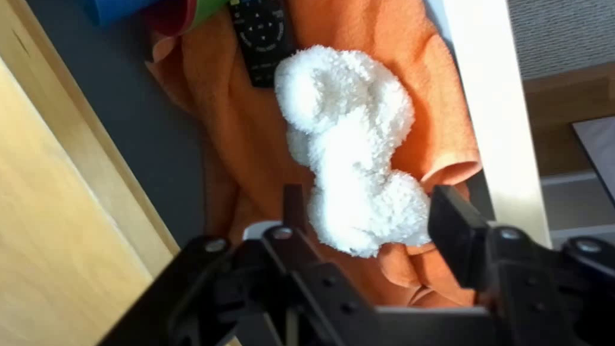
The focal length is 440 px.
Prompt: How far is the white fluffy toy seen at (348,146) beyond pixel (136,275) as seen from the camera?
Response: 67 mm.

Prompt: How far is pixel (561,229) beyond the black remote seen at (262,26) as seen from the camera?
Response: 493 mm.

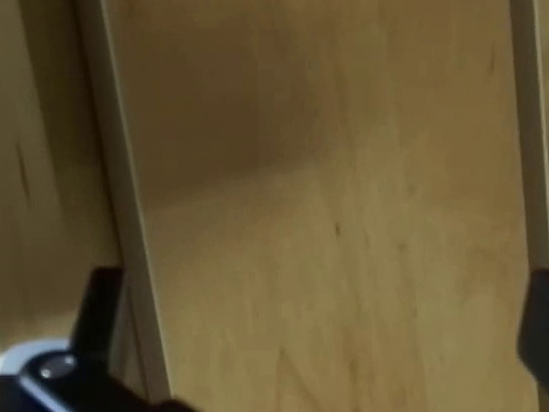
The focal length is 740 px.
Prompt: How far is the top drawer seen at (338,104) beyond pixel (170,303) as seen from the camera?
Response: 50 mm.

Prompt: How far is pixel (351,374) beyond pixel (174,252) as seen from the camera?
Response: 62 mm.

